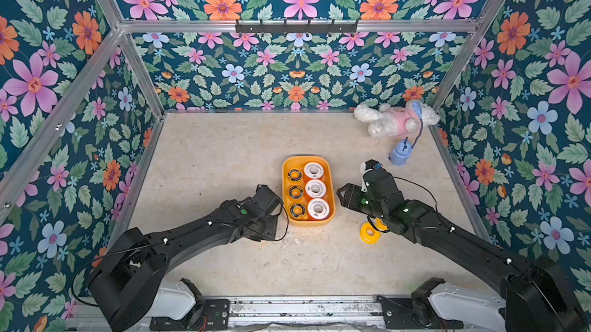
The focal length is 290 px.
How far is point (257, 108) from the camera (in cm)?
125.5
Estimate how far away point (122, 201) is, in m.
1.009
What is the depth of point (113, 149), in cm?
96.3
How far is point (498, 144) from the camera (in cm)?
89.8
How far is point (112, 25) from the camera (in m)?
0.928
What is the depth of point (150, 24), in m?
0.954
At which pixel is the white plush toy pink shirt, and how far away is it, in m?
(383, 120), 1.057 m
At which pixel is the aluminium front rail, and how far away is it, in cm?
(248, 315), 76.6 cm
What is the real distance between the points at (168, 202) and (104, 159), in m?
0.242
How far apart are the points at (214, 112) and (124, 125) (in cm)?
35.6
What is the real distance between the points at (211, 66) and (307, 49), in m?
0.371
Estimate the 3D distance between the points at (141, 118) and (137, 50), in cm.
26.6
